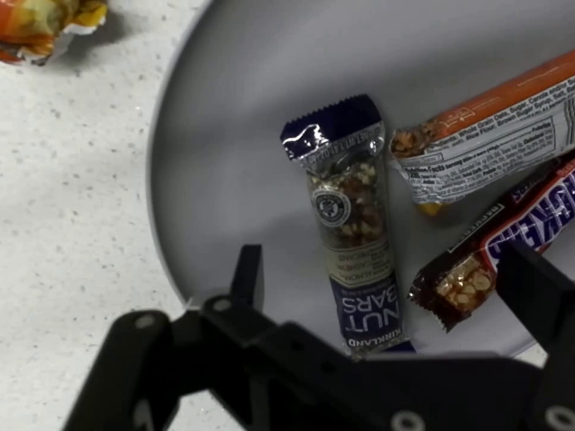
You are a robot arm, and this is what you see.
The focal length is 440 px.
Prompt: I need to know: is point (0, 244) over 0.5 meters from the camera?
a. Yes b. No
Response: b

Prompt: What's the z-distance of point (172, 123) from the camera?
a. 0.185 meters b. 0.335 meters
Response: a

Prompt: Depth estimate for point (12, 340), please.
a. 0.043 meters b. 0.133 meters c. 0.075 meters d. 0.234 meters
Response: d

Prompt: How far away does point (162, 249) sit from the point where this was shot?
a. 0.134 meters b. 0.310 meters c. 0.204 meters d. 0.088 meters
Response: c

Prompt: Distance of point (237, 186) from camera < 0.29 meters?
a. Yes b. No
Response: a

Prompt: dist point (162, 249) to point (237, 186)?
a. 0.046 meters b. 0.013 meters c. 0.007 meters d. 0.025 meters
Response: a

